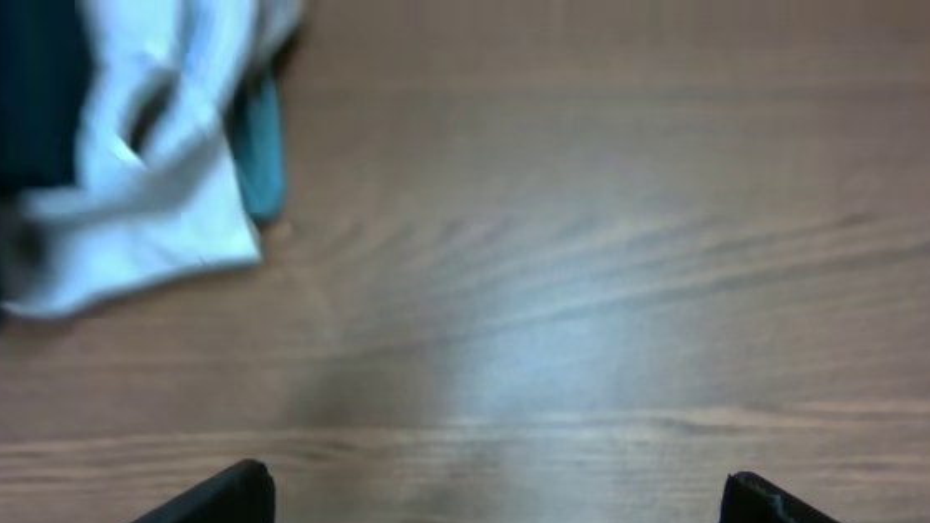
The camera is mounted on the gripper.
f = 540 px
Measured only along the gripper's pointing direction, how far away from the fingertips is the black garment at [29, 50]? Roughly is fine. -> Around 15 centimetres forward.
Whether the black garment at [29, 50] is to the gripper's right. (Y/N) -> N
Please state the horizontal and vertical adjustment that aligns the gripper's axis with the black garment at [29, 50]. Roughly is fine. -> Move 18 centimetres left and 7 centimetres up.
